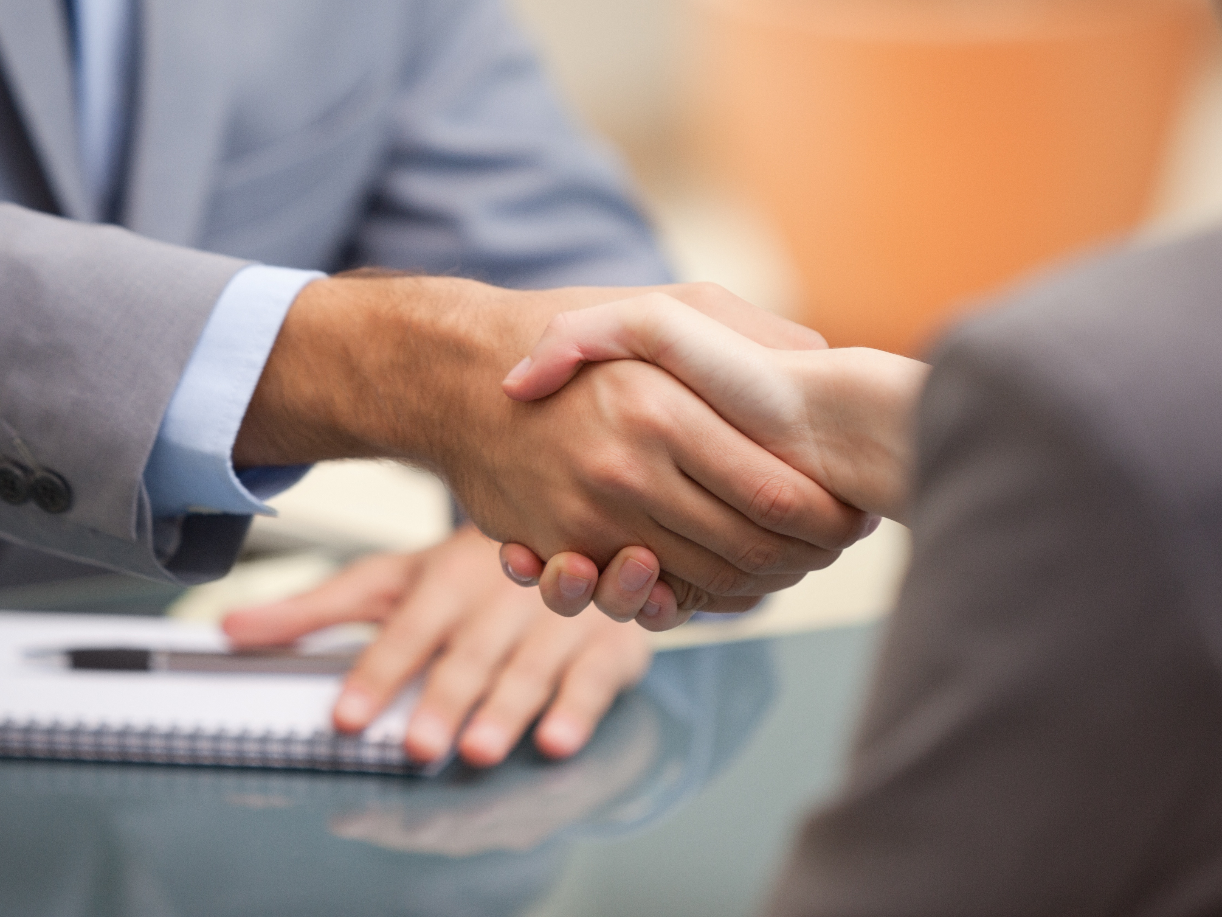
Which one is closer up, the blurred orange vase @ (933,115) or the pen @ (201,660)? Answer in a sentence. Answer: The pen is nearer the lens.
